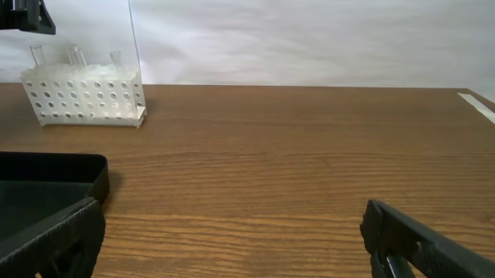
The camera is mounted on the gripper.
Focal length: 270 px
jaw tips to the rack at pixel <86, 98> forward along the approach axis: 31.7 centimetres
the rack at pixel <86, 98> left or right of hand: left
